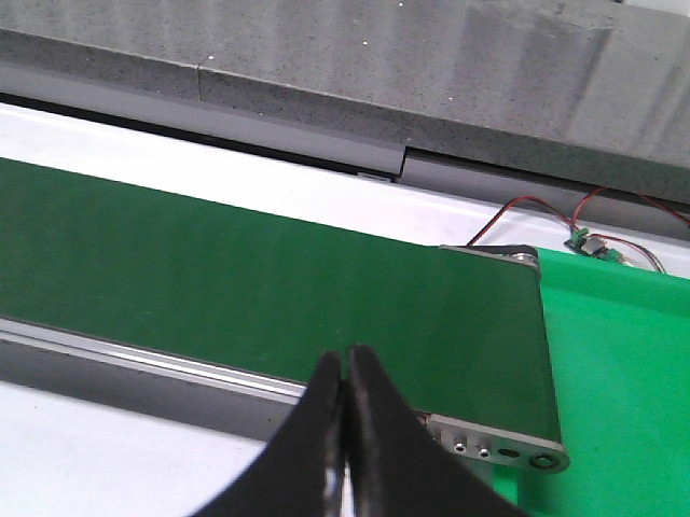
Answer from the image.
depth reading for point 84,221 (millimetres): 391
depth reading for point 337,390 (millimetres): 93
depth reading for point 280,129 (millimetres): 566
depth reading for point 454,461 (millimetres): 73
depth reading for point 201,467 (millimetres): 337
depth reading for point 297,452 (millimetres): 75
